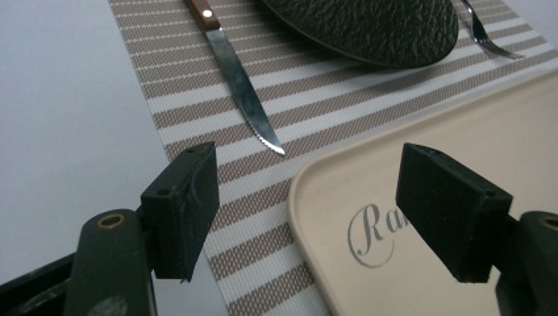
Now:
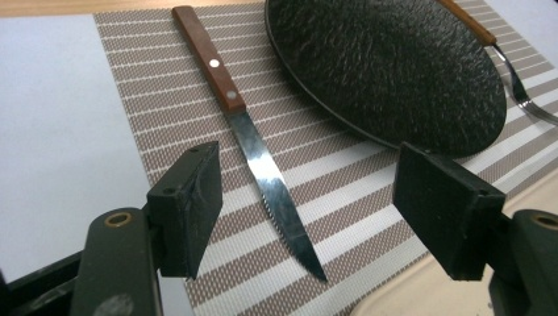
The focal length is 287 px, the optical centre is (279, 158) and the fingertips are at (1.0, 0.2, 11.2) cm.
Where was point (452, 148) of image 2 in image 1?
[401, 62]
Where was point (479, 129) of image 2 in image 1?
[430, 51]
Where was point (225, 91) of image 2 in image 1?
[202, 10]
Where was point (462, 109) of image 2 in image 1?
[418, 38]
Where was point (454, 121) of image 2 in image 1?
[408, 46]
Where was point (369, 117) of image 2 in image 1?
[330, 38]
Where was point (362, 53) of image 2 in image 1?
out of view
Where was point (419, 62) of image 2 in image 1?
[382, 1]
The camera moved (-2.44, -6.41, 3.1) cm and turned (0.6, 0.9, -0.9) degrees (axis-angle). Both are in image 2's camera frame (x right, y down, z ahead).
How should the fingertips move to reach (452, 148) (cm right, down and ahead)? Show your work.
Same point in image 1: (401, 62)
Lens distortion: small
Corrected for the turn = (401, 62) rotated by (-0.6, -0.9, 0.9) degrees = (397, 68)
Shift in y = 68 − 148 = -80 px
Pixels from centre = 68 − 158 = -90 px
Depth = (focal length × move down − pixels from centre × move ahead) ÷ shift = (287 × (-6.41) − (-90) × 3.1) ÷ (-80) = (-1839.67 − (-279)) ÷ (-80) = -1560.67 ÷ (-80) = 19.5 cm
Right of the camera = (x − centre x) × depth ÷ focal length = (452 − 279) × 19.5 ÷ 287 = 11.8 cm
Down from the camera = (y − centre y) × depth ÷ focal length = (148 − 158) × 19.5 ÷ 287 = -0.7 cm
From the fingertips = (right, down, depth) − fingertips = (11.8, -0.7, 19.5) − (1.0, 0.2, 11.2) = (10.8, -0.9, 8.3) cm
Would the fingertips close on that exact spot? no
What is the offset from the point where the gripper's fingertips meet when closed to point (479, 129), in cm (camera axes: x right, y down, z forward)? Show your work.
Same point in image 1: (430, 51)
Lens distortion: small
Corrected for the turn = (430, 51) rotated by (-0.6, -0.9, 0.9) degrees = (425, 58)
Shift in y = 58 − 129 = -71 px
Pixels from centre = 58 − 158 = -100 px
Depth = (focal length × move down − pixels from centre × move ahead) ÷ shift = (287 × (-6.41) − (-100) × 3.1) ÷ (-71) = (-1839.67 − (-310)) ÷ (-71) = -1529.67 ÷ (-71) = 21.5 cm
Right of the camera ≈ 15.2 cm
Down from the camera ≈ -2.2 cm
From the fingertips = (right, down, depth) − fingertips = (15.2, -2.2, 21.5) − (1.0, 0.2, 11.2) = (14.2, -2.4, 10.3) cm
Would the fingertips close on that exact spot? no
